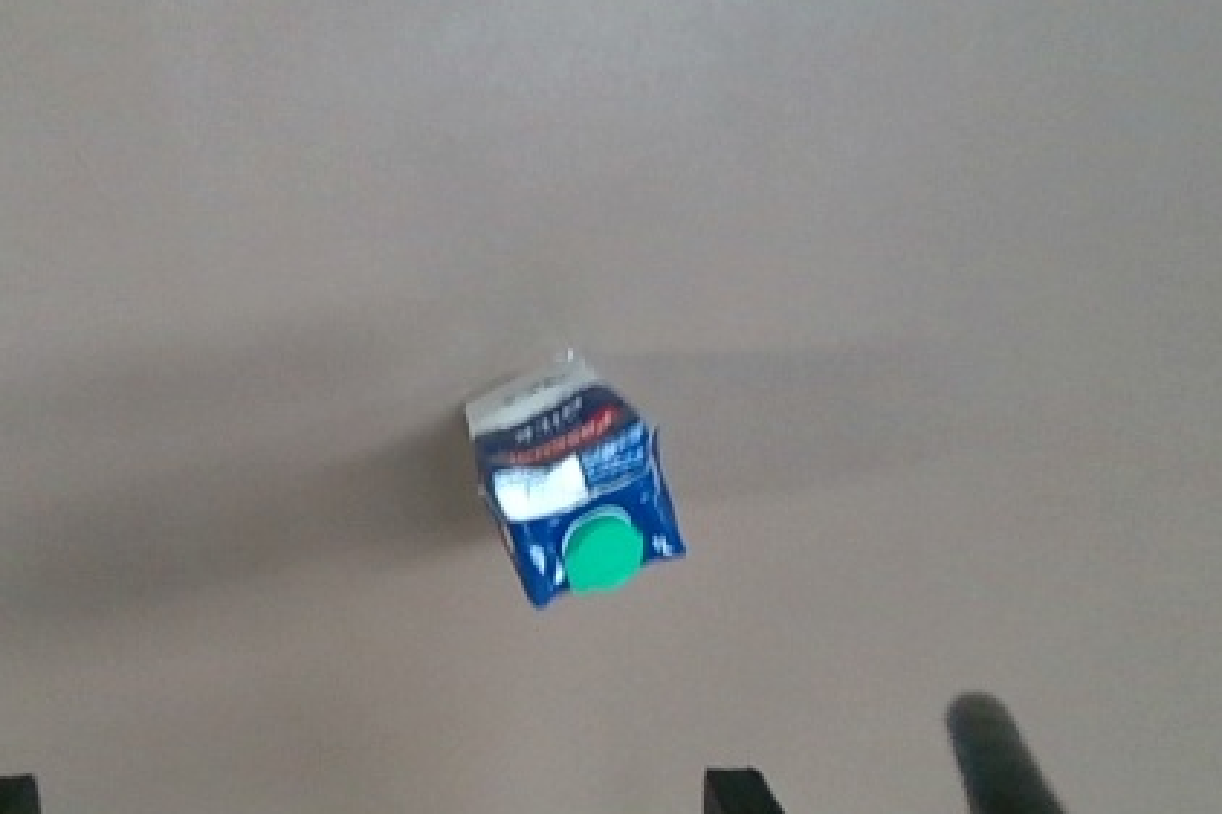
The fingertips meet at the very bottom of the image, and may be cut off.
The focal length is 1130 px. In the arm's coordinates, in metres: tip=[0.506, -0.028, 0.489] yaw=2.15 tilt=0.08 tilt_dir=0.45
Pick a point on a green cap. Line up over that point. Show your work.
Green cap: pixel (600, 551)
Spot straight below the gripper: (429, 318)
Offset right in the picture ≈ 0.073 m
Offset up in the picture ≈ -0.068 m
Picture right, in the arm's axes = (cos(yaw), sin(yaw)) = (cos(2.15), sin(2.15)) = (-0.547, 0.837)
Picture up, in the arm's axes = (-sin(yaw), cos(yaw)) = (-0.837, -0.547)
Move = offset right × picture right + offset up × picture up = 0.073 × (-0.547, 0.837) + (-0.068) × (-0.837, -0.547) = (0.017, 0.098) m
Target = tip + move = (0.506, -0.028) + (0.017, 0.098) = (0.523, 0.070) m
Distance to move = √(0.017² + 0.098²) = 0.099 m
Lined up before the move (within 0.02 m)? 0.099 ≥ 0.02, so no
